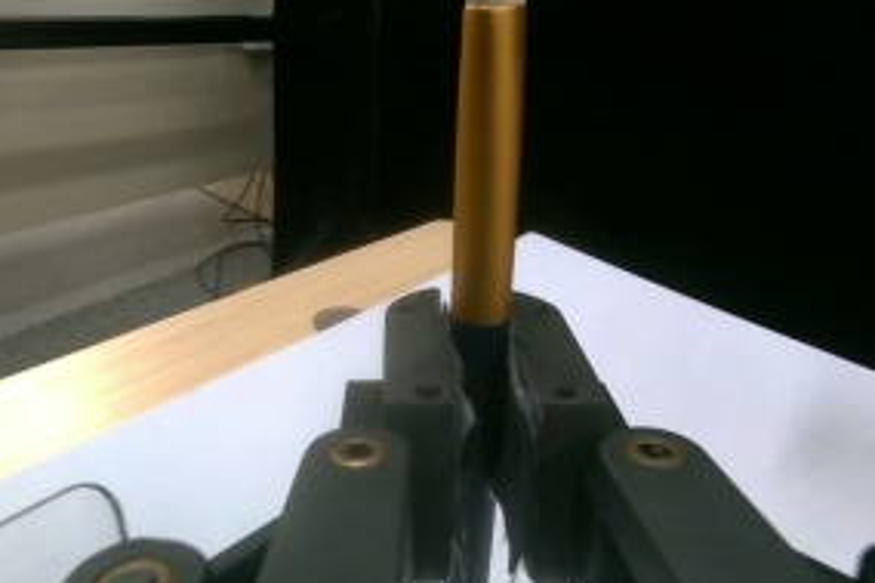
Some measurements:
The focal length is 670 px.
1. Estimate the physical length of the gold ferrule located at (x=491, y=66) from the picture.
4.1 centimetres
